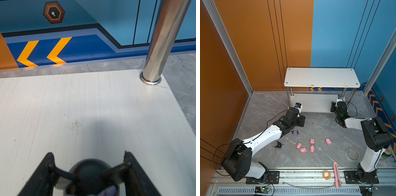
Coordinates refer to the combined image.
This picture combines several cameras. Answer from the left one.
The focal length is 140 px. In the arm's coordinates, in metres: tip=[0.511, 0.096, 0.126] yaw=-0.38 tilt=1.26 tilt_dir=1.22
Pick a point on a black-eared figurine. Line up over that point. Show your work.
Black-eared figurine: pixel (88, 176)
Where the gripper would land: (87, 159)
Error right in the image ~ 0.001 m
Error up in the image ~ -0.010 m
Image right, in the arm's axes = (cos(yaw), sin(yaw)) = (cos(-0.38), sin(-0.38)) = (0.929, -0.371)
Image up, in the arm's axes = (-sin(yaw), cos(yaw)) = (0.371, 0.929)
Move = error right * image right + error up * image up = 0.001 * (0.929, -0.371) + (-0.010) * (0.371, 0.929) = (-0.003, -0.010) m
New position = tip + move = (0.511, 0.096) + (-0.003, -0.010) = (0.508, 0.086) m
Distance to move = sqrt((-0.003)**2 + (-0.010)**2) = 0.010 m
Lined up before moving (within 0.02 m)? 0.010 < 0.02, so yes
